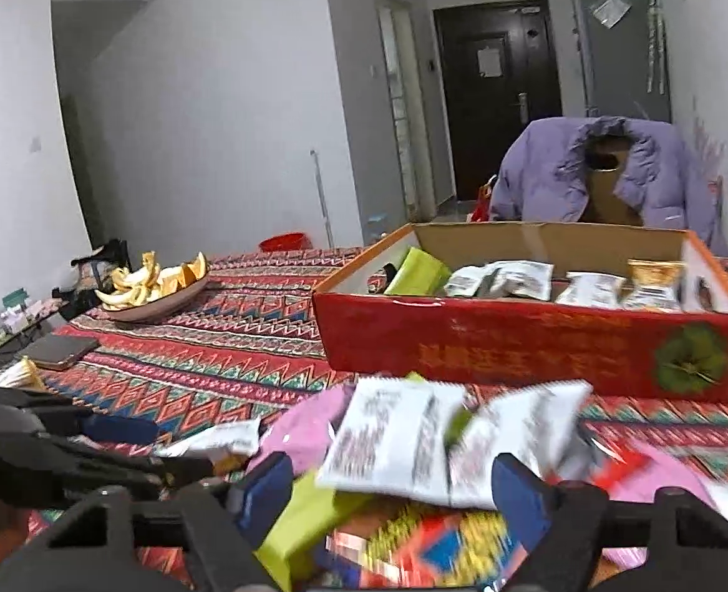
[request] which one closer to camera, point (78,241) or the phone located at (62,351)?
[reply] the phone located at (62,351)
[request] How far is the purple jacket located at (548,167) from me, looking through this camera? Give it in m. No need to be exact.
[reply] 1.1 m
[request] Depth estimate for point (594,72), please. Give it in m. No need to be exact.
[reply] 2.4 m
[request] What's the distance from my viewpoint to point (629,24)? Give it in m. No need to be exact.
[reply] 2.1 m
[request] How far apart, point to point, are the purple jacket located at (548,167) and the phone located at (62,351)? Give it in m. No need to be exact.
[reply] 1.1 m
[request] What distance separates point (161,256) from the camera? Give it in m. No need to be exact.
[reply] 3.8 m
